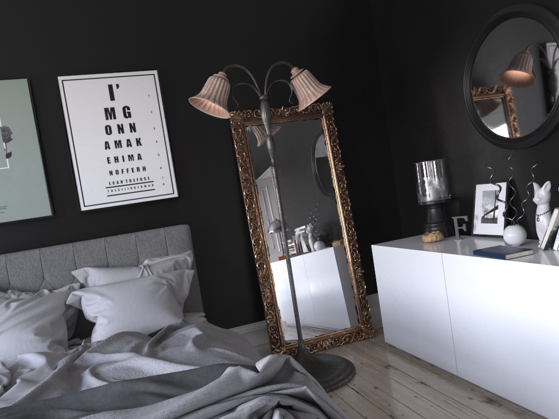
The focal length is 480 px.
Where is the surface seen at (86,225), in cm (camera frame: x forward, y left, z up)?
(385, 154, -5)

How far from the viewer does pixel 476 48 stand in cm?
343

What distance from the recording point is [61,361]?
257 centimetres

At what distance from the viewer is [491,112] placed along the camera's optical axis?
3.42m

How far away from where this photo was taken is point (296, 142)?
4.37 m

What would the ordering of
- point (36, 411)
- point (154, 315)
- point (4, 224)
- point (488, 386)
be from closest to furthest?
point (36, 411), point (488, 386), point (154, 315), point (4, 224)

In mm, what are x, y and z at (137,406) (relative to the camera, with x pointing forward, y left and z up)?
(1899, 556, -734)

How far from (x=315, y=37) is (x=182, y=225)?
2.12 meters

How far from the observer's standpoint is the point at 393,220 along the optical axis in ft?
15.6

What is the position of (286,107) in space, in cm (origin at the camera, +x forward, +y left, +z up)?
(438, -6, 101)

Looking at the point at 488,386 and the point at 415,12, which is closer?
the point at 488,386

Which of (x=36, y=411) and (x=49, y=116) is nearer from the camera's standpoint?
(x=36, y=411)

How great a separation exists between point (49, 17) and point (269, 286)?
2.76m

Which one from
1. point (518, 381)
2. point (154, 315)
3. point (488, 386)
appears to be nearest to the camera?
point (518, 381)

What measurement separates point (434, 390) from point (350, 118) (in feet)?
8.34

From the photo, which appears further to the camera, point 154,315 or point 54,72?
point 54,72

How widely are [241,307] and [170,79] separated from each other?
204 cm

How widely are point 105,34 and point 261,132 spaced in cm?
149

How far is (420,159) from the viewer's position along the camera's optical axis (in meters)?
4.32

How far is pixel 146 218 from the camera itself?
13.1 ft

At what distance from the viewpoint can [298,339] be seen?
372 cm

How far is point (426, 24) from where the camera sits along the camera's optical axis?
396 centimetres

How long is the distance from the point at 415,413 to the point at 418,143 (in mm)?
2354
